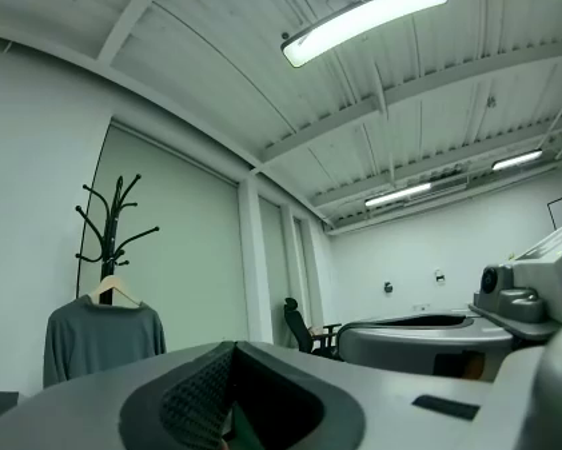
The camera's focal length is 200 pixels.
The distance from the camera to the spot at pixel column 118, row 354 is 18 inches.
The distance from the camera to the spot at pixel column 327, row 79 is 69 inches.
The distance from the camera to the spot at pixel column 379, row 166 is 130 inches.
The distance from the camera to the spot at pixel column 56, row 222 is 27 inches.
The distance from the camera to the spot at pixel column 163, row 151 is 65 inches.
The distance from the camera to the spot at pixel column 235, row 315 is 74 inches.
